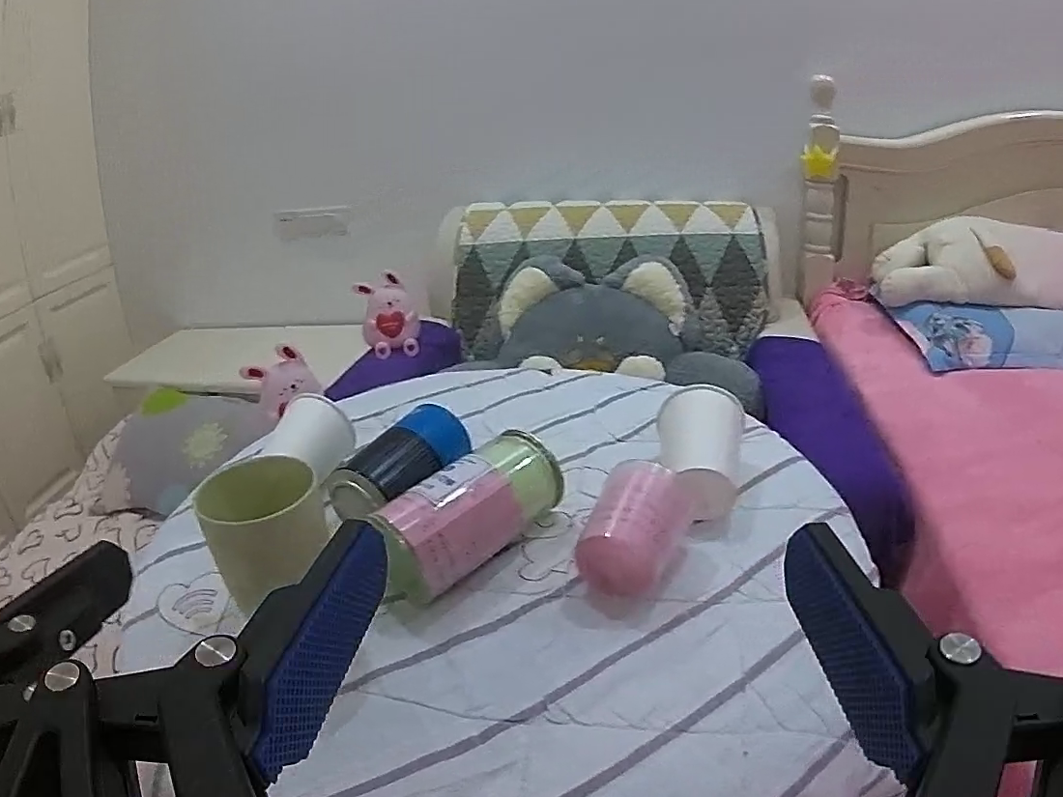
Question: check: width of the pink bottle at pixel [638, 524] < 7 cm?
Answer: Yes.

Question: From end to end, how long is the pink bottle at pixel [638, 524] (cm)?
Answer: 8.4 cm.

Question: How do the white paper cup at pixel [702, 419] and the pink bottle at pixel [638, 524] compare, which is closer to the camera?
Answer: The pink bottle.

